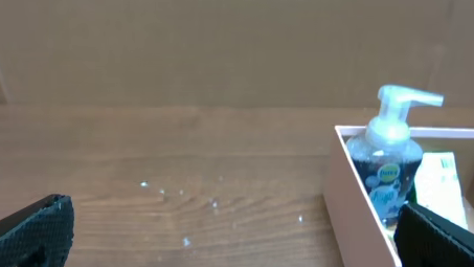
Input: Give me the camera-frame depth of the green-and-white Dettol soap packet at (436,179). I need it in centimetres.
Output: 38.1 centimeters
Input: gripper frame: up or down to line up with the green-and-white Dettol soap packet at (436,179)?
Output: down
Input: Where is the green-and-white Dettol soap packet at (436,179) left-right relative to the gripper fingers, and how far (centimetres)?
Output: right 23.1 centimeters
